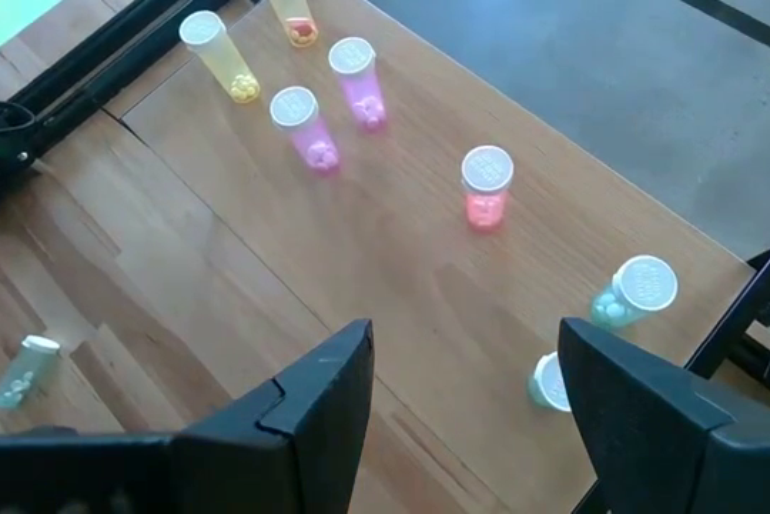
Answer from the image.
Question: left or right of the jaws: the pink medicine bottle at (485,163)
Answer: Right

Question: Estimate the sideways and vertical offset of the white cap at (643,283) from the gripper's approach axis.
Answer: 8.7 centimetres to the right; 3.0 centimetres down

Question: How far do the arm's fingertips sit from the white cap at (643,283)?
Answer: 13.5 centimetres

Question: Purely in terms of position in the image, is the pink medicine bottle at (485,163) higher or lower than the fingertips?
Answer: Higher

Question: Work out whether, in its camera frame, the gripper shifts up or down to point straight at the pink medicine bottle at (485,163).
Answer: Up

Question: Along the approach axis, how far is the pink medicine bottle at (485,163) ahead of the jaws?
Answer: 14.4 centimetres

